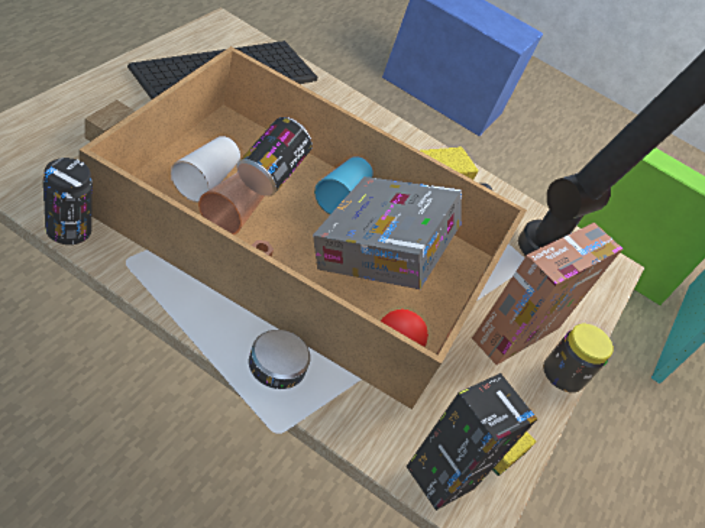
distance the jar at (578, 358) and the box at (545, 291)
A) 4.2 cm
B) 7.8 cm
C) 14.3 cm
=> C
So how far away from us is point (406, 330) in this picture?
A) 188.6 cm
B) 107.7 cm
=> B
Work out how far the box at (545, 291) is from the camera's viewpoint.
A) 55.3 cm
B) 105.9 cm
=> B
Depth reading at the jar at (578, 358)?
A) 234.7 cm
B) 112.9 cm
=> B
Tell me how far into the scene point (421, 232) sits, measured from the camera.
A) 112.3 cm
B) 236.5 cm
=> A
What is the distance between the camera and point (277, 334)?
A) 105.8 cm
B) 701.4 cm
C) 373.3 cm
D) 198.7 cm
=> A
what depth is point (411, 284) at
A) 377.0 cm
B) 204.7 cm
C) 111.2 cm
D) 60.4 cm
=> C
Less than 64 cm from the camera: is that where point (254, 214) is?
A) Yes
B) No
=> B
